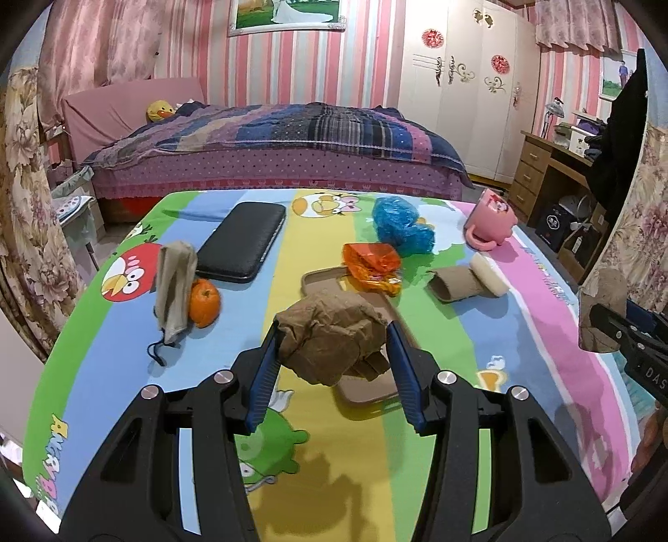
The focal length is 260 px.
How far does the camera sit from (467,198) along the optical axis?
1.95 meters

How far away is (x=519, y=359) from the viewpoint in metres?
0.20

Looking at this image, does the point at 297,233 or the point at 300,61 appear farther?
the point at 300,61

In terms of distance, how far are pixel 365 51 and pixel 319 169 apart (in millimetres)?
2249

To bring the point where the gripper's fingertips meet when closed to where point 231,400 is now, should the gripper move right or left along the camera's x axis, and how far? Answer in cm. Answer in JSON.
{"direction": "left", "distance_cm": 3.0}

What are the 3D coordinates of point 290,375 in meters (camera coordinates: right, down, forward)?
(-0.034, 0.085, 0.186)

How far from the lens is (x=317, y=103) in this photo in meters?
2.43

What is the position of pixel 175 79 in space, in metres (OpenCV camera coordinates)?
(-1.654, -1.946, 1.776)

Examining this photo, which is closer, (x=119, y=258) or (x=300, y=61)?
(x=119, y=258)

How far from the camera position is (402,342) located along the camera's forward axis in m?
0.10

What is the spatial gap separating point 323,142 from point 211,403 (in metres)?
1.06

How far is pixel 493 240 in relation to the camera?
1.136 feet

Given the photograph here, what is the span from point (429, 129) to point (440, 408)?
2579 millimetres

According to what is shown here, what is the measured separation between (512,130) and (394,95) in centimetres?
133.2

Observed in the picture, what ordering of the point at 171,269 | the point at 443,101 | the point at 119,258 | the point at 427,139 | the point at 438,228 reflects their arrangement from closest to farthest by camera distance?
the point at 171,269
the point at 119,258
the point at 438,228
the point at 427,139
the point at 443,101

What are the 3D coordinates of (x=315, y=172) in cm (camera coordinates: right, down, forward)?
(-7.7, -39.4, 104.4)

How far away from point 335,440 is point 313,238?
0.800ft

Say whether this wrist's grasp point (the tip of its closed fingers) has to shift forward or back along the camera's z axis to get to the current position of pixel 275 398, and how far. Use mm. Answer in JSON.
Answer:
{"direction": "forward", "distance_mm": 39}

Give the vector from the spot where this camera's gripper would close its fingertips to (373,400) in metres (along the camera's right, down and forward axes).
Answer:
(0.029, 0.062, 0.034)

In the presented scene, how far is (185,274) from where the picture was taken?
19.9cm

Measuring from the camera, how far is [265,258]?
0.30 metres

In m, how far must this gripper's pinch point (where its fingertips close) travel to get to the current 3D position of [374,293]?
0.14

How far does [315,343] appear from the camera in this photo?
10.1cm

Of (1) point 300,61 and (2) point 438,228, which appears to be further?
(1) point 300,61

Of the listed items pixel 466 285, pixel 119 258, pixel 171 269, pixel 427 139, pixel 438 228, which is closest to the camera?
pixel 171 269

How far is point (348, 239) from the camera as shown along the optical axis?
13.33 inches
